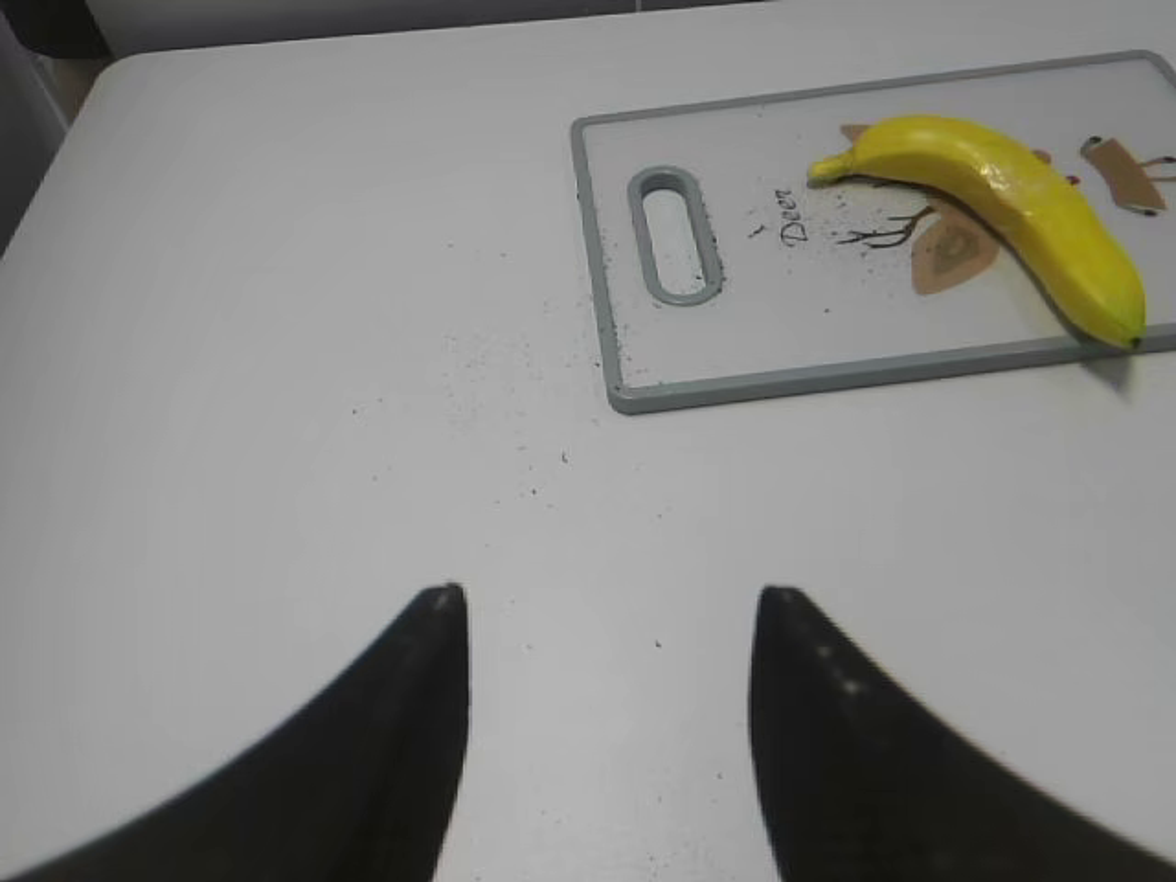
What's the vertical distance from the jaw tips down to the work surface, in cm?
The drop is 22.0 cm.
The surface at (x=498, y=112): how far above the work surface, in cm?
Its height is 0.0 cm.
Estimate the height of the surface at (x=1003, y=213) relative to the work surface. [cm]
It's 2.3 cm up.
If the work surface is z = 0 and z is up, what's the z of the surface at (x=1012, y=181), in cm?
Its height is 3.6 cm.
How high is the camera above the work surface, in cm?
The camera is at 33.5 cm.
